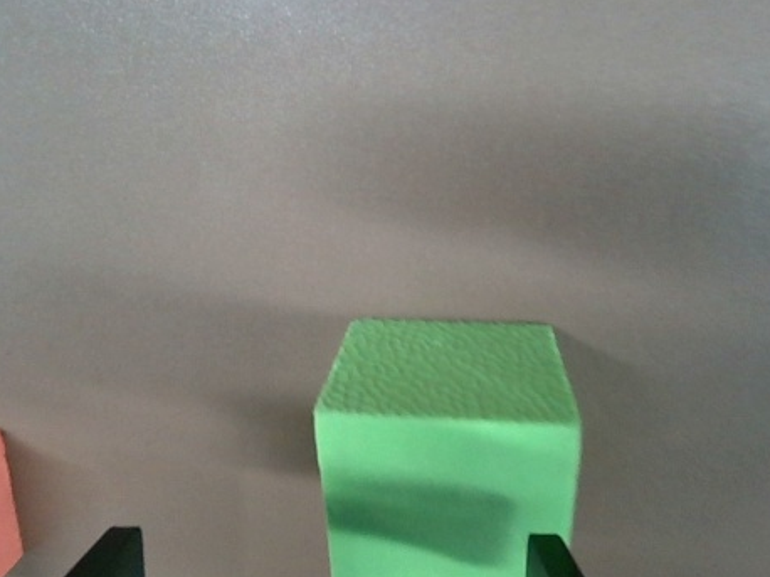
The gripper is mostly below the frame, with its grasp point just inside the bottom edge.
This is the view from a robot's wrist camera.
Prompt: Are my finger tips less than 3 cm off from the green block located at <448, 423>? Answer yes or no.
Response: No

